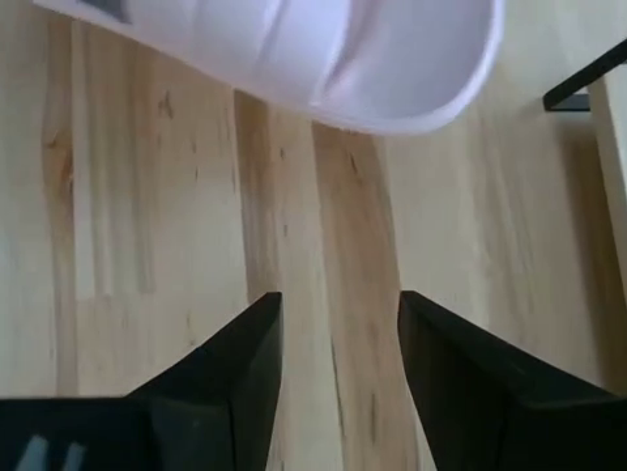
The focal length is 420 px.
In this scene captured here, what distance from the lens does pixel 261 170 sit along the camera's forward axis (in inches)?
9.65

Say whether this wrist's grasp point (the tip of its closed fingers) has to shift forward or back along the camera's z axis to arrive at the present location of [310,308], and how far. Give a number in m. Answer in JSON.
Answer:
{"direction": "forward", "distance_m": 0.129}

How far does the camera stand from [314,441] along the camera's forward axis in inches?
8.97

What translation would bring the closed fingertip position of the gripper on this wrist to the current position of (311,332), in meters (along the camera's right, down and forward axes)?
(-0.010, 0.036, 0.127)

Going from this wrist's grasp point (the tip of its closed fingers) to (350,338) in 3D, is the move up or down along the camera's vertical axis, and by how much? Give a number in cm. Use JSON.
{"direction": "down", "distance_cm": 3.9}

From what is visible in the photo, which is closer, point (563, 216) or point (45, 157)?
point (45, 157)

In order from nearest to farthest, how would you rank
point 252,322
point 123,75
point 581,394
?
point 581,394 < point 252,322 < point 123,75

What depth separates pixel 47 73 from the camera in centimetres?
23.1

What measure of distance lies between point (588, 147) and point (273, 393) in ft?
0.95

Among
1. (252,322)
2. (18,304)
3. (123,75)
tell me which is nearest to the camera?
(252,322)

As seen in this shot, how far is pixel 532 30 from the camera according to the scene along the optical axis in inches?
11.47

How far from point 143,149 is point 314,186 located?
99mm

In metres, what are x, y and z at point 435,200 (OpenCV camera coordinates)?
(0.075, -0.021, 0.261)

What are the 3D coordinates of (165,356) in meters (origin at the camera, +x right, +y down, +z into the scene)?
(-0.078, 0.064, 0.221)

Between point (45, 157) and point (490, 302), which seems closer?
point (45, 157)

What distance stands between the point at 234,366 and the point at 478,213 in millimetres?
231

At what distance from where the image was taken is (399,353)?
0.796 feet

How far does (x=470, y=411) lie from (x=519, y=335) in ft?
0.70

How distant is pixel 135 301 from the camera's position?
0.730 ft

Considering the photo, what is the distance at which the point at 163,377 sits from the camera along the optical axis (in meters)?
0.06

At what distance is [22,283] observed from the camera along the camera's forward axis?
214 mm

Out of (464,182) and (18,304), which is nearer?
(18,304)

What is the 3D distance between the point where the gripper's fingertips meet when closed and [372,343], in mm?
141

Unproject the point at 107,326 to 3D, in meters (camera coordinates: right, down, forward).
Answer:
(-0.108, 0.047, 0.218)

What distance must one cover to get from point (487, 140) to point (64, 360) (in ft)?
0.91

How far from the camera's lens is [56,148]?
0.23 m

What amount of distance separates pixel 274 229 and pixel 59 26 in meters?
0.17
